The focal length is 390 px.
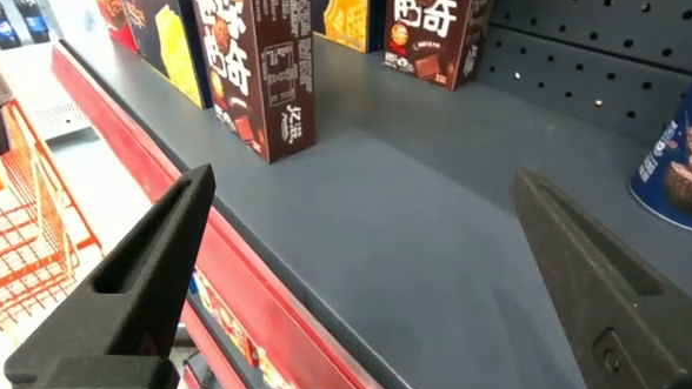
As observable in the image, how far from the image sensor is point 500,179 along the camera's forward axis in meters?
0.275

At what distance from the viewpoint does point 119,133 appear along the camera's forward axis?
1.127ft

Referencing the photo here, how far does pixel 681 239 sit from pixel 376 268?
0.184 meters

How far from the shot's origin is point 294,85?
25.8 centimetres

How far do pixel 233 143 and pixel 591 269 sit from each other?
0.266 m

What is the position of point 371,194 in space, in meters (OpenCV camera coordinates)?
(0.017, 0.000, 0.263)

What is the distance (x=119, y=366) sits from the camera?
0.060 meters

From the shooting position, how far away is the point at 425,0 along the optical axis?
1.161 ft

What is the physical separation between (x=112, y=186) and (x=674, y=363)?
158.9cm

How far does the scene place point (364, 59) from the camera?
1.439 ft

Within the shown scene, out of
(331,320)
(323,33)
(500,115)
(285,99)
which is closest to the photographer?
(331,320)

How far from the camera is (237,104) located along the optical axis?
0.279 metres

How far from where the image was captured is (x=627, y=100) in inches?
12.19

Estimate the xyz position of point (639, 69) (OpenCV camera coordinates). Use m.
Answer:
(0.225, -0.096, 0.297)

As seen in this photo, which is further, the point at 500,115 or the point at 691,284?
the point at 500,115

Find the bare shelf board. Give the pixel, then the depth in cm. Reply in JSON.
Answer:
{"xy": [434, 225], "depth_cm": 24.3}

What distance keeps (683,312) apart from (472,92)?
336mm

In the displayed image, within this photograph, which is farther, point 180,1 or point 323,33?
point 323,33
